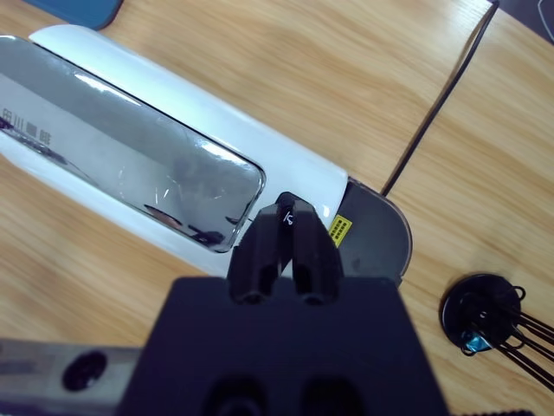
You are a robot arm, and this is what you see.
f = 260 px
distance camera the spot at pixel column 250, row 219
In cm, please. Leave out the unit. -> 12.9
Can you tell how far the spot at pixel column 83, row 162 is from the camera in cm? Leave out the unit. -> 13.1
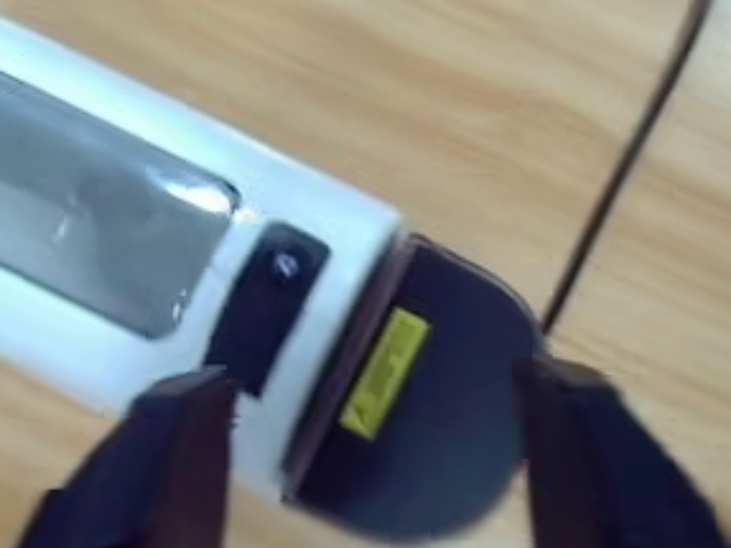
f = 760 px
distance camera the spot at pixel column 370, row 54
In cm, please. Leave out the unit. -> 47.4
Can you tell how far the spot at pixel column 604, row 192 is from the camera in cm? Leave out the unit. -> 45.2
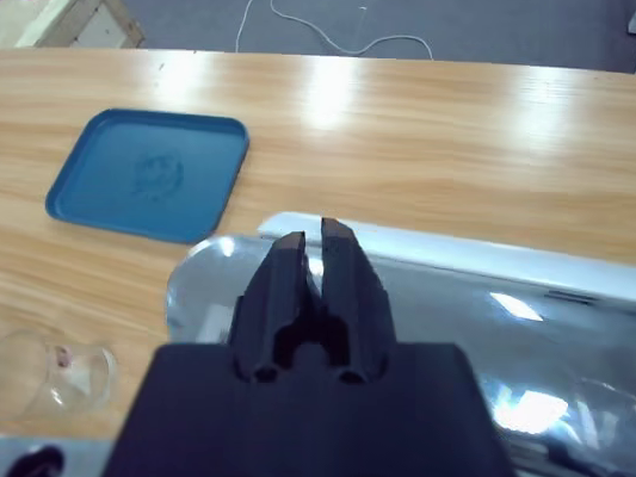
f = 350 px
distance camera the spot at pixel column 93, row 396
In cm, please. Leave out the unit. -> 31.5
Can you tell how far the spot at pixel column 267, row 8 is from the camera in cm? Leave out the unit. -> 174.9
